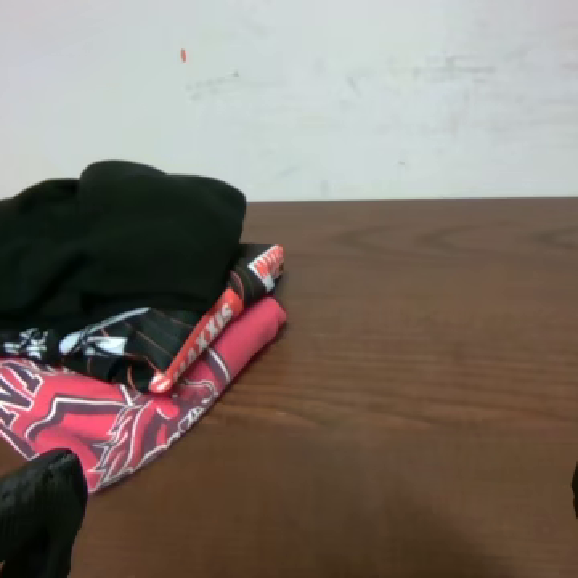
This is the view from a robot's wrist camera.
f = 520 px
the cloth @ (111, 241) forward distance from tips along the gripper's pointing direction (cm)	23.1
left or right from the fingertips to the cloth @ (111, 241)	left
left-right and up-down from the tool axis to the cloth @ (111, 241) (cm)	left 13.6 / down 4.2
